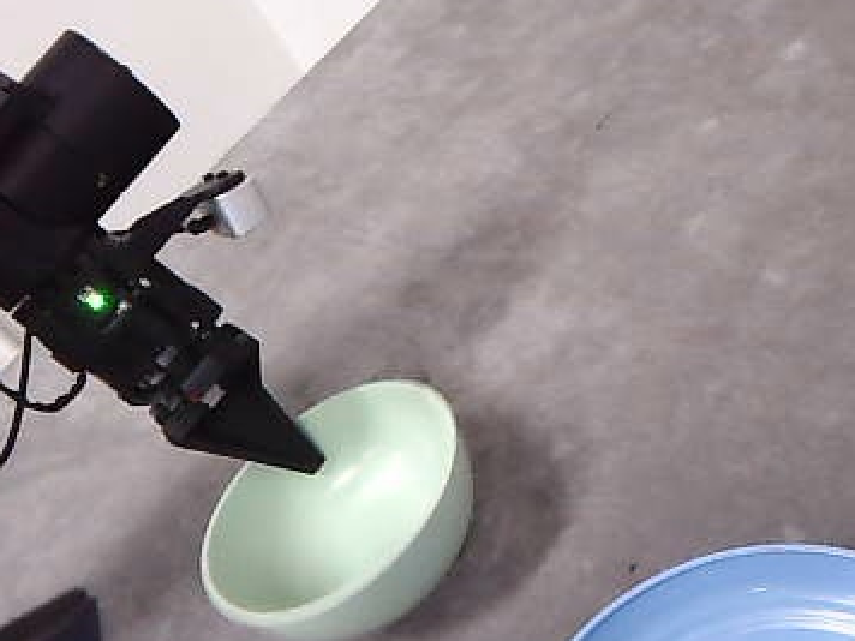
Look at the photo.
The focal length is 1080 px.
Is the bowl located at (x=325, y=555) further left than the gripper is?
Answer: Yes
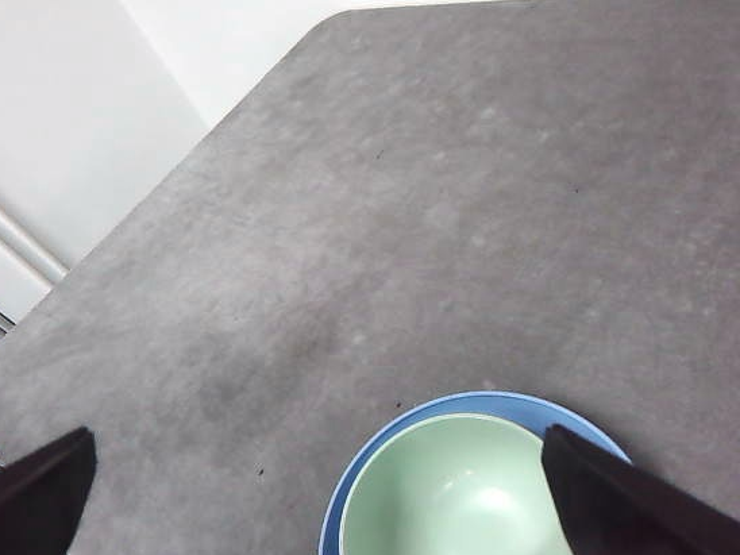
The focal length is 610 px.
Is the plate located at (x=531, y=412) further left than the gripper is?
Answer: No
